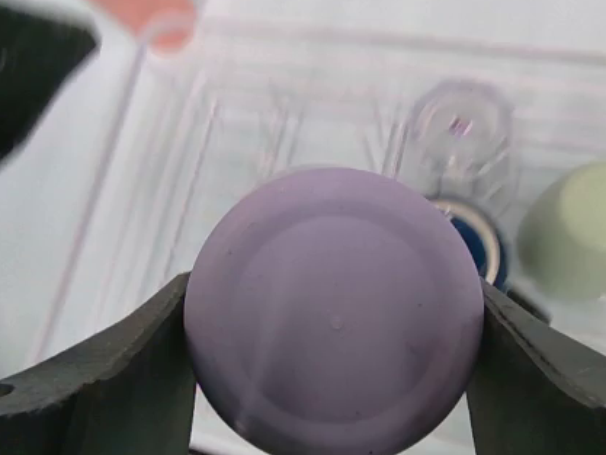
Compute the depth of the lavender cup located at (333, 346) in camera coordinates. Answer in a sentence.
From the viewpoint of this photo, the lavender cup located at (333, 346) is 112 mm away.
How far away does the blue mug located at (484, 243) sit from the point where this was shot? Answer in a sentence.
From where the picture was taken, the blue mug located at (484, 243) is about 327 mm away.
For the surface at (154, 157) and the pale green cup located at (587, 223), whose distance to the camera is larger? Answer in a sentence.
In this photo, of the surface at (154, 157) and the pale green cup located at (587, 223), the more distant one is the surface at (154, 157).
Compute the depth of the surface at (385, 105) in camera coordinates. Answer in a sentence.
In camera coordinates, the surface at (385, 105) has a depth of 484 mm.
